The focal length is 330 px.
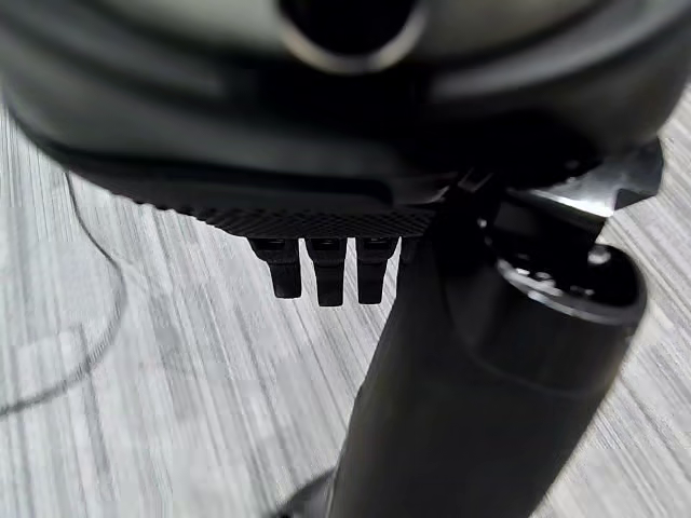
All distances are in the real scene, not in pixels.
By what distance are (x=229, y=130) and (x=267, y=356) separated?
2.152 feet

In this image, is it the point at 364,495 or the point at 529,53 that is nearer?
the point at 529,53

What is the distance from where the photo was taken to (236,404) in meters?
0.616

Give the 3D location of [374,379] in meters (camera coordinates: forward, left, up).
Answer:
(0.095, -0.004, -0.031)

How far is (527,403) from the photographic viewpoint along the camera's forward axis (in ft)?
0.203

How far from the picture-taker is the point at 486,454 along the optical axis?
0.234 feet

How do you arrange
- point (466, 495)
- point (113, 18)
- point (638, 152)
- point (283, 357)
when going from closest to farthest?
point (113, 18)
point (638, 152)
point (466, 495)
point (283, 357)

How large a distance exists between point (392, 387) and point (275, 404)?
602 millimetres

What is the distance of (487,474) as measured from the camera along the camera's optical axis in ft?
0.245

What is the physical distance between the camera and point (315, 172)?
2.12 inches

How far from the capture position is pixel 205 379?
633mm

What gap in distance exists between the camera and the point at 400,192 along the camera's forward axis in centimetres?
6.2

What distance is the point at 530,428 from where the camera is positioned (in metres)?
0.065

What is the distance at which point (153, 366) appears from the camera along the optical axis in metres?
0.643

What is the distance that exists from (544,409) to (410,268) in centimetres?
3.8

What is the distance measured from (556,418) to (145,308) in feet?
2.613

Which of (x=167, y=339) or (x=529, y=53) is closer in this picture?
(x=529, y=53)

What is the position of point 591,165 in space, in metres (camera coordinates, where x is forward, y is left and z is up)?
(0.058, -0.041, 0.019)

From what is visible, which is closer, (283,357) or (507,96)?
(507,96)

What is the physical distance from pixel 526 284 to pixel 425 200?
0.080 feet

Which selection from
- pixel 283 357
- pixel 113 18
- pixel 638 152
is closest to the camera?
pixel 113 18

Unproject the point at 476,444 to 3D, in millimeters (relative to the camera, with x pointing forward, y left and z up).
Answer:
(71, -25, -37)

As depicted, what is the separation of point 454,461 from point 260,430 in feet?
2.010
